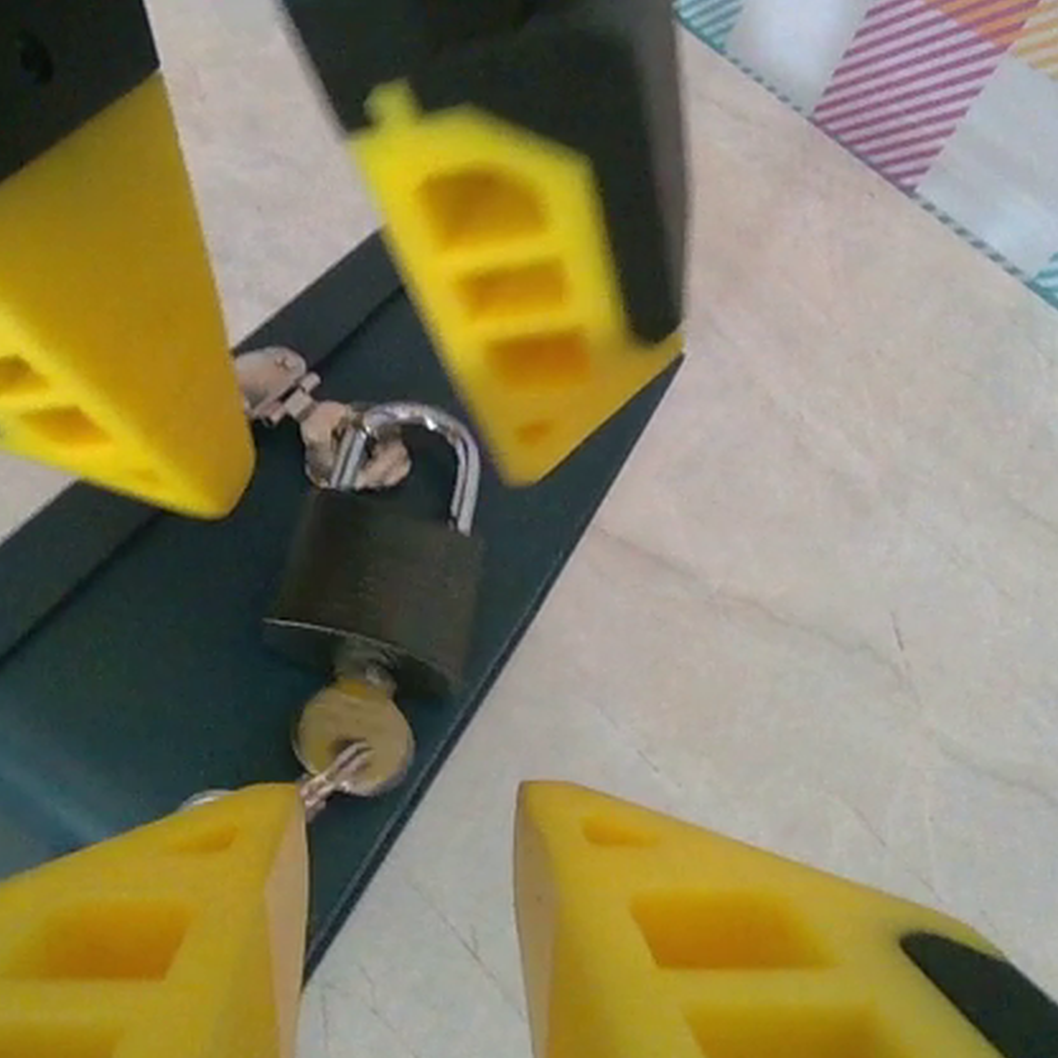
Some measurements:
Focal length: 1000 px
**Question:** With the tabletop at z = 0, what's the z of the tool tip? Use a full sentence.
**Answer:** The tool tip's height over the tabletop is 17.5 centimeters.

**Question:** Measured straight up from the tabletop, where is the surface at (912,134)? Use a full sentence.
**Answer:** Relative to the tabletop, the height of the surface at (912,134) is 2.0 centimeters.

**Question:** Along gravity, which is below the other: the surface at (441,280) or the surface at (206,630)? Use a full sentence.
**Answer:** The one that's lower is the surface at (206,630).

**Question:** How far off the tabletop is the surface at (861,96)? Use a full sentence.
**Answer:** Relative to the tabletop, the height of the surface at (861,96) is 2.1 centimeters.

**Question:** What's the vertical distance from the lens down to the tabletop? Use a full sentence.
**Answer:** The lens's height over the tabletop is 26.6 centimeters.

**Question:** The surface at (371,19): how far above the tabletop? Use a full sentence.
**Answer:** The surface at (371,19) is 23.3 centimeters above the tabletop.

